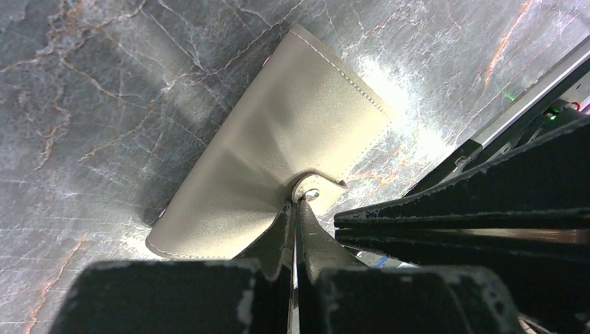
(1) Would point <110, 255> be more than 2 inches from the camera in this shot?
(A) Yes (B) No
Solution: A
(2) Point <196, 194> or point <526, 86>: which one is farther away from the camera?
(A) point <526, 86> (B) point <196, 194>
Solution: A
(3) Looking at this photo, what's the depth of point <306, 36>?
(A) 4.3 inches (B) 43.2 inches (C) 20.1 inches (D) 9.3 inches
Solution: A
